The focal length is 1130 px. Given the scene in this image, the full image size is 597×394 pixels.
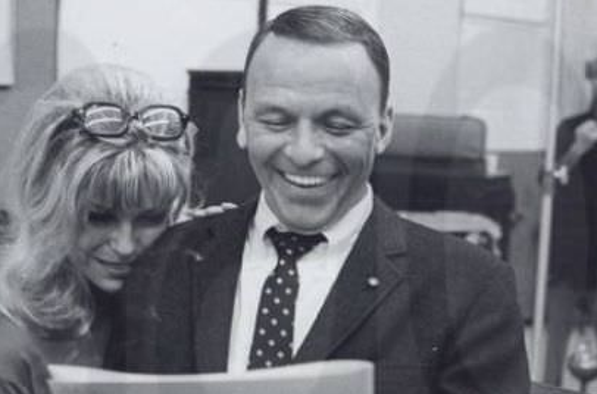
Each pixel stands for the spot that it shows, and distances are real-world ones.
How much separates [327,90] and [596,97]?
149 inches

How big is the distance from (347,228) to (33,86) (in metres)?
2.19

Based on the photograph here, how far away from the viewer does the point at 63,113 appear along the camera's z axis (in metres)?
1.48

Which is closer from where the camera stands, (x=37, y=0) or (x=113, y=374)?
(x=113, y=374)

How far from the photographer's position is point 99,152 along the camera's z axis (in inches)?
56.3

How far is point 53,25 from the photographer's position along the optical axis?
3340 millimetres

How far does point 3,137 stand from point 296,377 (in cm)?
280

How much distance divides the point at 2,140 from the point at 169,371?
7.33 ft

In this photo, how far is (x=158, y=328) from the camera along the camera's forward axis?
1356mm

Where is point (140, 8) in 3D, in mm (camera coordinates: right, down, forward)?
(-529, -631, 3794)

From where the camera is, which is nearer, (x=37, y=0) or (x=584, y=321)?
(x=37, y=0)

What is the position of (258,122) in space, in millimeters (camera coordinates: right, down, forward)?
(-45, -83, 1267)

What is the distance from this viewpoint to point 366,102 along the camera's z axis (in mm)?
1267

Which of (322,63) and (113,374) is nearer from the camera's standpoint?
(113,374)

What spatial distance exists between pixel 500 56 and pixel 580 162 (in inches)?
51.4

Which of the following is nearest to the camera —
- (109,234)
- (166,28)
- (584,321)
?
(109,234)

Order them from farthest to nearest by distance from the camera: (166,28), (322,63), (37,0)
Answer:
(166,28)
(37,0)
(322,63)

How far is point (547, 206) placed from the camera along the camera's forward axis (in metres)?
3.79

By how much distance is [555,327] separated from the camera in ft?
16.2

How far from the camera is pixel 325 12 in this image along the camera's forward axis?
1.26 metres

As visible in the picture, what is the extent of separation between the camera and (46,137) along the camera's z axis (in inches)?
58.4

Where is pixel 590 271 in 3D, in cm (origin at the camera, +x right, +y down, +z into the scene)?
(132, 34, 512)

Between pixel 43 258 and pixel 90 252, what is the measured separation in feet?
0.20
